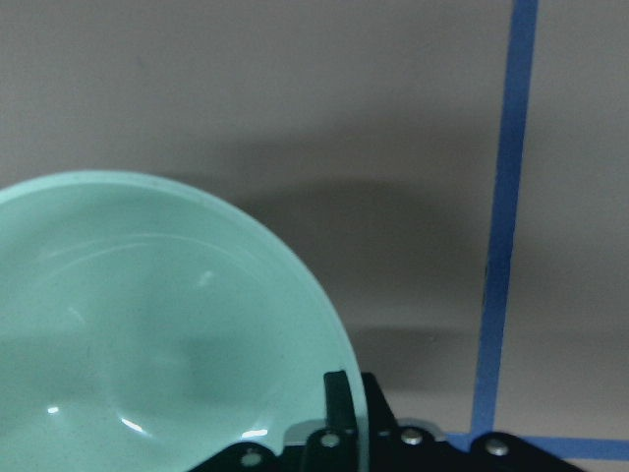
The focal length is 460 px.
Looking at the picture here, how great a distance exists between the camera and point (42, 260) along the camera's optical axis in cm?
15.5

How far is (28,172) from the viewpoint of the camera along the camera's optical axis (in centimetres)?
18.3

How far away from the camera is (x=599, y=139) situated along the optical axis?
0.578ft

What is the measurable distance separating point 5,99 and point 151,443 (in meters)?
0.148

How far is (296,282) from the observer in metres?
0.162

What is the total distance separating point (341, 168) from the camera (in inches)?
7.10

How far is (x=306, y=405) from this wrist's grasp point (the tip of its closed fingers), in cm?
1.9

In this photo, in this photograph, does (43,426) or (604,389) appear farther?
(604,389)

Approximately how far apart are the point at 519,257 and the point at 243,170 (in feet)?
0.381

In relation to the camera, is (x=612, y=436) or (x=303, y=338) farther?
(x=612, y=436)

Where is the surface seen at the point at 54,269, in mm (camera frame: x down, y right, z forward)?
(11, -92, 160)

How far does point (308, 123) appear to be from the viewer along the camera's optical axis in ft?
0.585

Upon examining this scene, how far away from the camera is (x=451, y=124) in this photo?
0.177 m

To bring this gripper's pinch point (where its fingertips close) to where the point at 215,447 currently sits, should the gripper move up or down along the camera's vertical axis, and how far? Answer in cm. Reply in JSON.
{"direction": "down", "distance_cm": 2.5}

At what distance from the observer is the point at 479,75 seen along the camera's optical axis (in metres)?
0.174

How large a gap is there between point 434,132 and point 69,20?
0.148m

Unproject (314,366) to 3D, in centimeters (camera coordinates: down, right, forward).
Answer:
(4.7, -0.1, 16.6)

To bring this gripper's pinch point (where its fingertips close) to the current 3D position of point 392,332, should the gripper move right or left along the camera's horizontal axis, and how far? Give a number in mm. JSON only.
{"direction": "right", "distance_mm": 19}

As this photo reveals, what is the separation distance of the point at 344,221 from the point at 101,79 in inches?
4.33

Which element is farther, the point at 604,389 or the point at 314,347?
the point at 604,389

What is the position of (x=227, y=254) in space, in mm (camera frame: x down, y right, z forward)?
(6, -33, 166)

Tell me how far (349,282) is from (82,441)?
11.9 centimetres

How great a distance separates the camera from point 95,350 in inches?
6.86

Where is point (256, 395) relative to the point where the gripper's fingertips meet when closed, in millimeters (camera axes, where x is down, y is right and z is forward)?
(4, -36, 18)

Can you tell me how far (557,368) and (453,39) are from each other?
139mm
